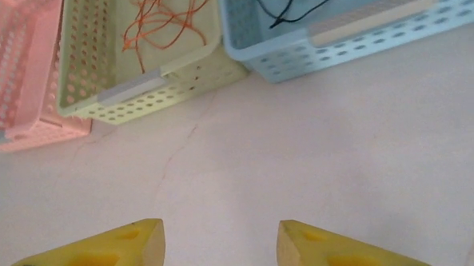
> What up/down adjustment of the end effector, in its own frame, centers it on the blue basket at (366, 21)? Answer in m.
The gripper's vertical error to the blue basket at (366, 21), expressed in its own frame, is 0.038 m up.
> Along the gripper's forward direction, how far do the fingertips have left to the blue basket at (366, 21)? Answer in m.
The approach depth from the fingertips to the blue basket at (366, 21) is about 0.150 m.
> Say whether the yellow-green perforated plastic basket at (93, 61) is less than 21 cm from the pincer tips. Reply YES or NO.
NO.
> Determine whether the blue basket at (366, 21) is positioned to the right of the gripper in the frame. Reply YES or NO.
YES.
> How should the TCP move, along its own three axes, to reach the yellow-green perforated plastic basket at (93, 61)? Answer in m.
The fingertips will meet the yellow-green perforated plastic basket at (93, 61) after a gripper-frame move of 0.166 m left, 0.041 m down and 0.329 m forward.
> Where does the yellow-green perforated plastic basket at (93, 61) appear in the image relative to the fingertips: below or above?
The yellow-green perforated plastic basket at (93, 61) appears above the fingertips in the image.
